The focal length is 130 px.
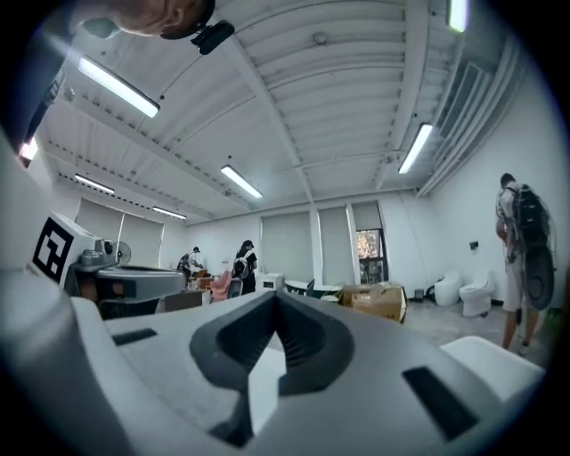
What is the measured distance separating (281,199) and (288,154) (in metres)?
1.785

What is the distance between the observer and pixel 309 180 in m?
2.836

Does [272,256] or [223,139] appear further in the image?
[272,256]

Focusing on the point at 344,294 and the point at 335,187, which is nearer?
the point at 344,294

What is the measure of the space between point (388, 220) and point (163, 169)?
5.126m

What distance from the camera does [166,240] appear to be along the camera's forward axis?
14.891 feet

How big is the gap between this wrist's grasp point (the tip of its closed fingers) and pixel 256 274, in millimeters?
3488

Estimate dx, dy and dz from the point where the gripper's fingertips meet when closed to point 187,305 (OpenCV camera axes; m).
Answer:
(-0.966, 0.761, 1.048)

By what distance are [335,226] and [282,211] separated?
59.83 inches

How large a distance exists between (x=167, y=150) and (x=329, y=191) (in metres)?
3.489

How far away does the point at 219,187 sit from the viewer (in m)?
2.845

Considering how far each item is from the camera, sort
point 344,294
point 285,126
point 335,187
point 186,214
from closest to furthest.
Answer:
point 285,126
point 344,294
point 335,187
point 186,214

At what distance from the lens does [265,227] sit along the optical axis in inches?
160.94

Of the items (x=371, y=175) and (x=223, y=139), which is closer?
(x=223, y=139)

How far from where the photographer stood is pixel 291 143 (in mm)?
1750

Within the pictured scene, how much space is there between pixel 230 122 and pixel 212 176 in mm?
1388

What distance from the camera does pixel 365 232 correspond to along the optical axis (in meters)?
3.023

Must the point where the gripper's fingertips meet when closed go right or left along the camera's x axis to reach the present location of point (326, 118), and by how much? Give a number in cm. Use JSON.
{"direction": "right", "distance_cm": 62.3}

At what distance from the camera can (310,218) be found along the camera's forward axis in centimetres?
352.7

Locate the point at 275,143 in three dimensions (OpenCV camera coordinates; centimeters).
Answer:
(-5.1, -130.4, 186.4)

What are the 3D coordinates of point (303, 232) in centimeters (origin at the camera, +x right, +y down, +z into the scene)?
(65.6, 9.2, 360.0)

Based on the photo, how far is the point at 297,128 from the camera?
1602 mm

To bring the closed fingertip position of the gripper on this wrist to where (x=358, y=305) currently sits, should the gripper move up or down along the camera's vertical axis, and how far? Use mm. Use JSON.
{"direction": "down", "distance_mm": 1058}

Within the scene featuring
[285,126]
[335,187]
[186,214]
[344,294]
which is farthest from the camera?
[186,214]

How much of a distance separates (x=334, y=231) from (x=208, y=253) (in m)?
4.211

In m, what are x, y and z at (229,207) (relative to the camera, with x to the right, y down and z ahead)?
(-1.590, -0.692, 4.133)

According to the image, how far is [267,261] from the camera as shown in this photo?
3.803 m
